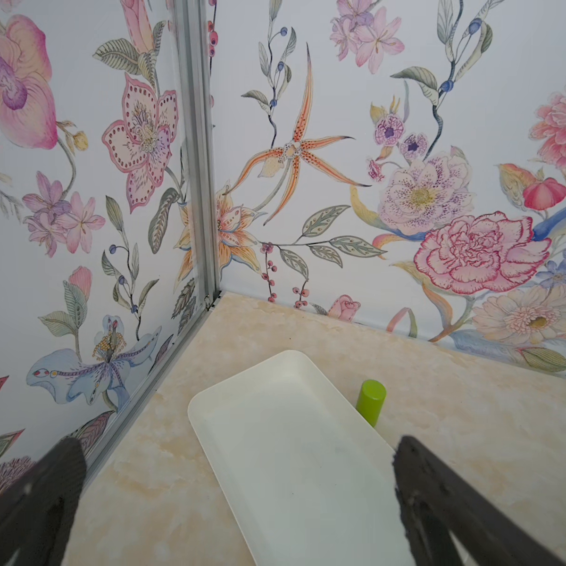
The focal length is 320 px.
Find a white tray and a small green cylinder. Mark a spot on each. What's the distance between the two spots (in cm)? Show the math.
White tray: at (299, 458), depth ≈ 39.1 cm
Small green cylinder: at (372, 395), depth ≈ 39.5 cm
Offset across the image ≈ 11.6 cm
Depth offset = 39.5 − 39.1 = 0.4 cm
Distance = √(offset across the image² + depth offset²) = √(11.6² + 0.4²) = 11.6 cm
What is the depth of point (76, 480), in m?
0.092
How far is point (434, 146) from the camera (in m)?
0.431
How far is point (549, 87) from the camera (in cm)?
36.2
